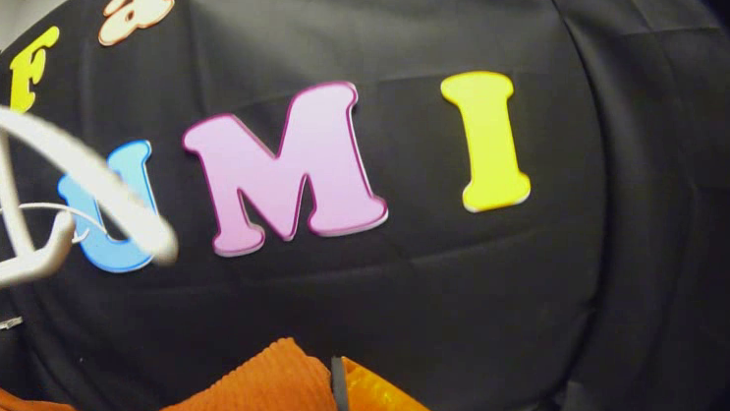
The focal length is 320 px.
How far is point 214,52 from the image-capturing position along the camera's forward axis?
1.681 ft

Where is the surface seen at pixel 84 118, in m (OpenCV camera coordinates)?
(-0.637, -0.243, 0.486)

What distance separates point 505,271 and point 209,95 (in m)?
0.710

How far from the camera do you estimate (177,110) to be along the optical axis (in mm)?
519

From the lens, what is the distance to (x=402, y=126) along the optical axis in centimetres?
55.0

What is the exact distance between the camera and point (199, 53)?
50.9 cm

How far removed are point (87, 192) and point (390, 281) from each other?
70.4cm

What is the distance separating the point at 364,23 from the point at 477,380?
0.944 m

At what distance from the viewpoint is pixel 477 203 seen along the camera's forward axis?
573 millimetres

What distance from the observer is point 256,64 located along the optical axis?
52.3 cm

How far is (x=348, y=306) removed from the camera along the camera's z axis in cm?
58.3

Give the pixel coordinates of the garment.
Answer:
(267, 404)

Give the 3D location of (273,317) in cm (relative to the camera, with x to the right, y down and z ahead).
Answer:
(-17.9, 25.6, 58.0)

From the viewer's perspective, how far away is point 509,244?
0.589 metres

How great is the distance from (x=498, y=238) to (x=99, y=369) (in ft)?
3.874
